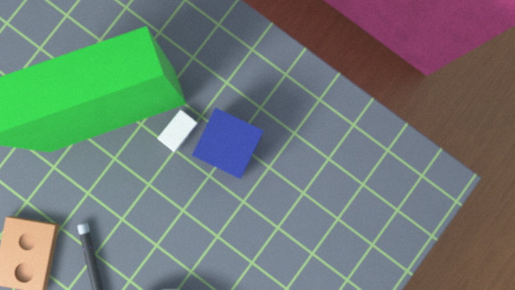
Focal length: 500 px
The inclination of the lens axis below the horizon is 86 degrees.
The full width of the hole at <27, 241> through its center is 1.8 centimetres.
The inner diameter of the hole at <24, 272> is 2.1 centimetres.
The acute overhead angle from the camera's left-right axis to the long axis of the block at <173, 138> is 52 degrees.
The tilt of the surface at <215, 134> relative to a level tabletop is 0 degrees.
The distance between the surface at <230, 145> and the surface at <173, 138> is 7.5 centimetres.
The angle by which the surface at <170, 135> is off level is 0 degrees.
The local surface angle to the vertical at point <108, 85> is 90 degrees.
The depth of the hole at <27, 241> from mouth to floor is 0.4 centimetres.
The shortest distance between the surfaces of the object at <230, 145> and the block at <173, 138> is 1.5 centimetres.
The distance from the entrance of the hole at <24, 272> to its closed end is 0.5 centimetres.
